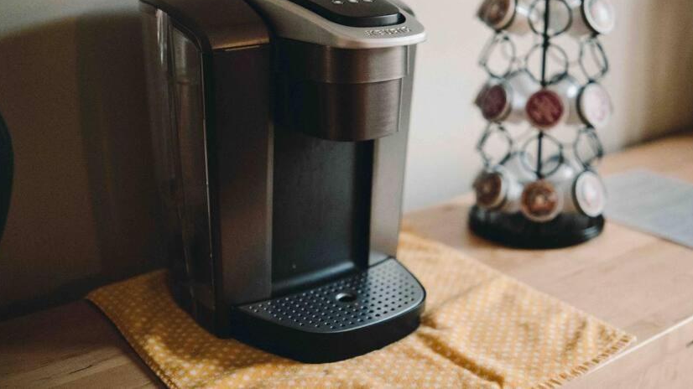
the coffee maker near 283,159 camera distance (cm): 114.6
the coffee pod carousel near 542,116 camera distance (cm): 133.2
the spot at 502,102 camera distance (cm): 133.9
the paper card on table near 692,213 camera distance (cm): 145.1
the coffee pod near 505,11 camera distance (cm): 132.0
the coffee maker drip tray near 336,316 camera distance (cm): 114.5
